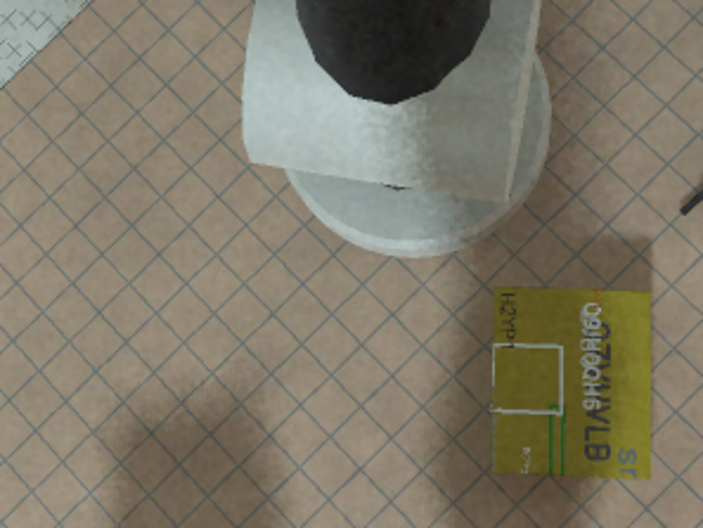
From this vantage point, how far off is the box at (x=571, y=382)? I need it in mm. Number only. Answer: 751
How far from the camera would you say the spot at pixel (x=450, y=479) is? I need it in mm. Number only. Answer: 780
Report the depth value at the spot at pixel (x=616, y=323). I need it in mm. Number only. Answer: 752
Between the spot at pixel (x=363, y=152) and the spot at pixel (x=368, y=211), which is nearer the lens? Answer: spot at pixel (x=363, y=152)
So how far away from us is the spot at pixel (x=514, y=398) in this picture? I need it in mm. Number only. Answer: 752
